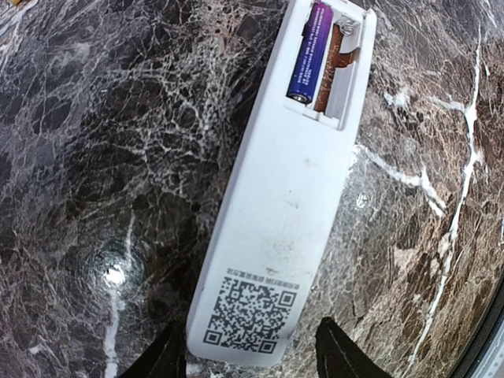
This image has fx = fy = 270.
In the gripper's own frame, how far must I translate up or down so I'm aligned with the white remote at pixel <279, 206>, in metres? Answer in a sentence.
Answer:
The up/down offset of the white remote at pixel <279, 206> from the tool axis, in gripper coordinates, is 0.049 metres up.
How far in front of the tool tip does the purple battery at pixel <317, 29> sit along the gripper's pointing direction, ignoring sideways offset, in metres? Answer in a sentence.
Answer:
Depth-wise, along the approach, the purple battery at pixel <317, 29> lies in front of the fingers by 0.039 metres.
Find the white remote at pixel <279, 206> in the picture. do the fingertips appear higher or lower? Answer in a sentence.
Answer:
In the picture, the fingertips appear lower than the white remote at pixel <279, 206>.
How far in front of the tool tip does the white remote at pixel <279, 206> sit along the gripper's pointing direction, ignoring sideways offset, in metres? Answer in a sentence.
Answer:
Depth-wise, along the approach, the white remote at pixel <279, 206> lies in front of the fingers by 0.010 metres.
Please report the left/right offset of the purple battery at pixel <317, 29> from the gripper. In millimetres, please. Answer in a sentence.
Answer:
The left-right offset of the purple battery at pixel <317, 29> with respect to the end effector is 24 millimetres right.
